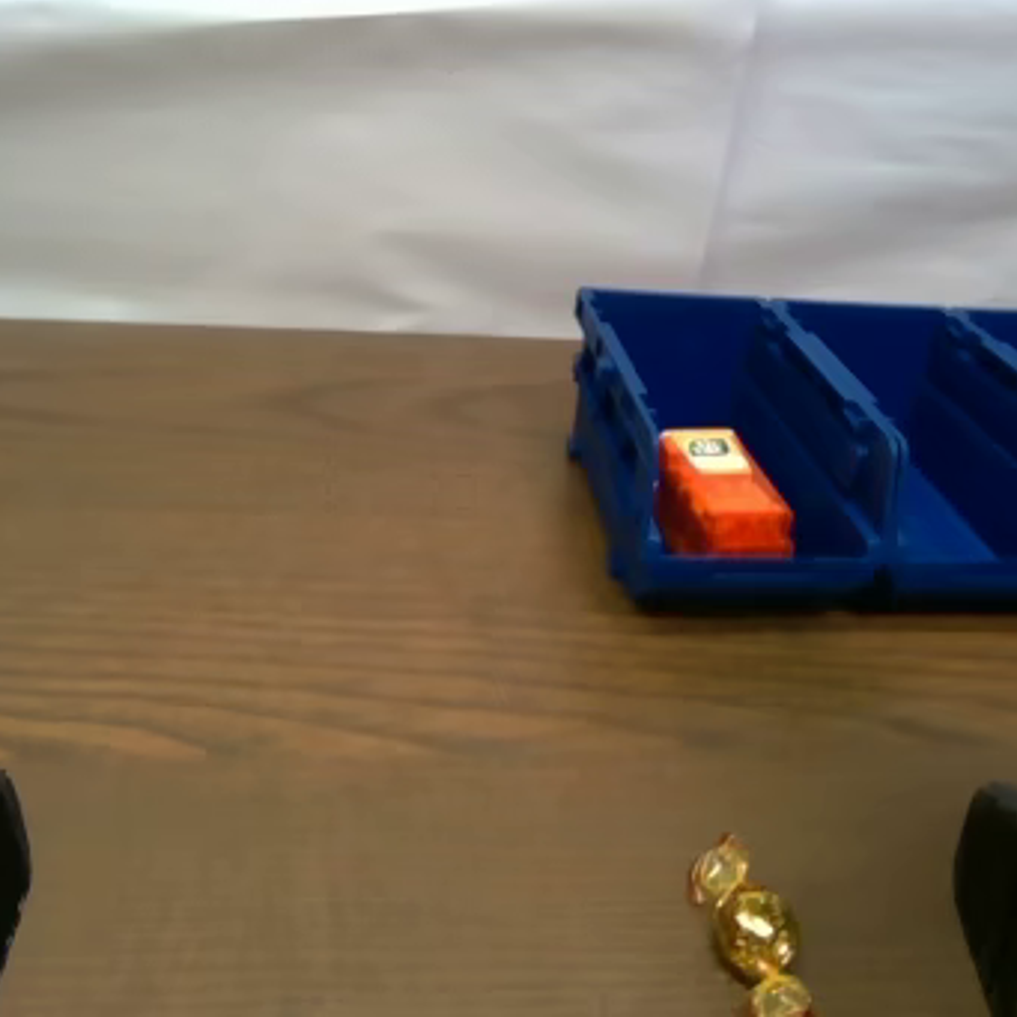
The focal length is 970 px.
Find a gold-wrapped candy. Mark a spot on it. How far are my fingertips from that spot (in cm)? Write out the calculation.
Where the fingertips would meet: at (474, 840), depth ≈ 9.6 cm
Gold-wrapped candy: at (753, 923), depth ≈ 26.5 cm
Ahead = object depth - fingertip depth = 26.5 - 9.6 = 16.9 cm
Right of the fingertips ≈ 7.7 cm
Down from the fingertips ≈ 8.6 cm
Distance = √(ahead² + right² + down²) = √(16.9² + 7.7² + 8.6²) = 20.5 cm
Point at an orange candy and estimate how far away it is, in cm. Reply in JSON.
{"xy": [720, 505], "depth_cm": 38.9}
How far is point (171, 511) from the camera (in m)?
0.434
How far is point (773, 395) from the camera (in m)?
0.462
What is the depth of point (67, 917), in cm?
26.6
